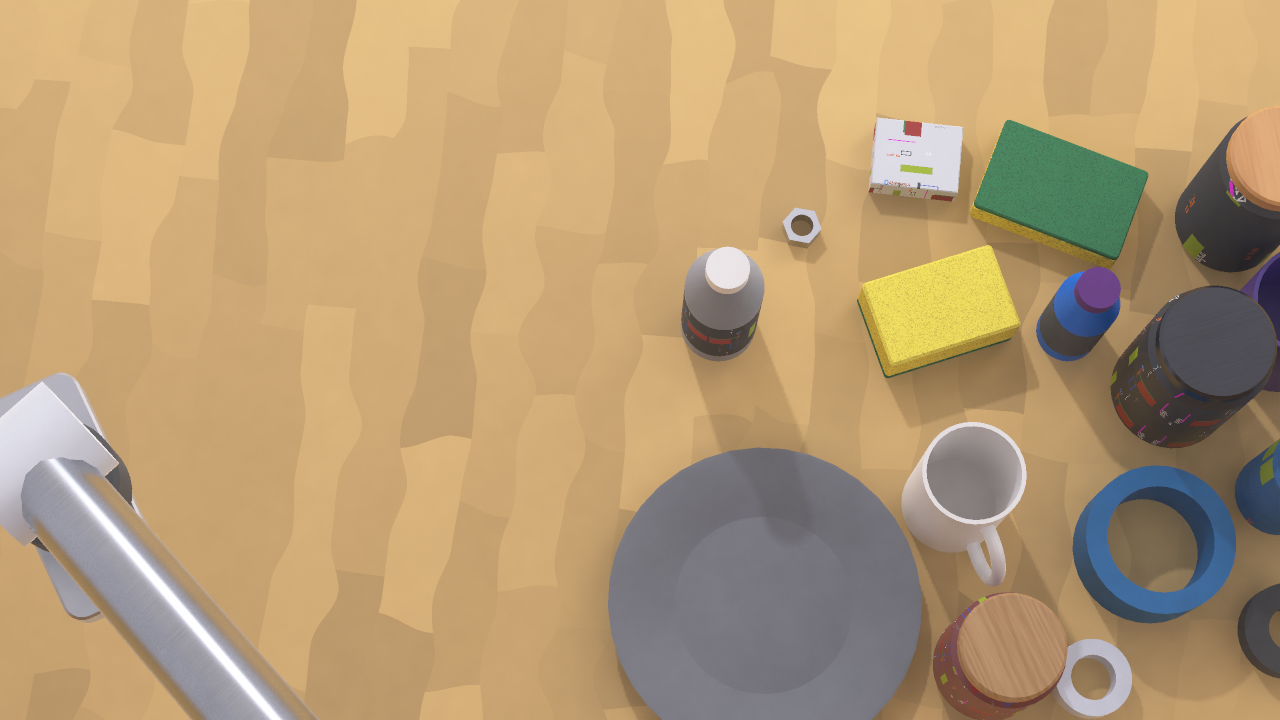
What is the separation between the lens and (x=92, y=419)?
1260mm

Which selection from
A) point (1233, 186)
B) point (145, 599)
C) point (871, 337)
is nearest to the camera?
point (145, 599)

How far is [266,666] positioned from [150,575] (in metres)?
0.074

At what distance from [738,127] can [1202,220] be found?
351mm

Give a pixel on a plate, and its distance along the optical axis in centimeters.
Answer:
(764, 593), 161.2 centimeters

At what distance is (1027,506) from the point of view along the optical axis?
163.5 centimetres

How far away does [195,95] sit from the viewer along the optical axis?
170.8cm

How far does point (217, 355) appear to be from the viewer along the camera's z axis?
1.656 metres

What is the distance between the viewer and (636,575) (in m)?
1.603

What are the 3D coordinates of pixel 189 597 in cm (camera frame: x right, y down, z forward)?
(-21.0, 11.1, 104.2)

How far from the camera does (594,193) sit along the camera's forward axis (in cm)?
169.2

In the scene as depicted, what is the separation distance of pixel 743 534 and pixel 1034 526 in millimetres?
213

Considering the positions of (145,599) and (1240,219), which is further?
(1240,219)

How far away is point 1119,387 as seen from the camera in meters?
1.624

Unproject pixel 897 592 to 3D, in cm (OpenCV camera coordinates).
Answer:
(18.4, 16.6, 160.2)

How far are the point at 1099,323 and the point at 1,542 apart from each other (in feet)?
2.632

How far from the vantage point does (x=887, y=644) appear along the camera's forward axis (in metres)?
1.593
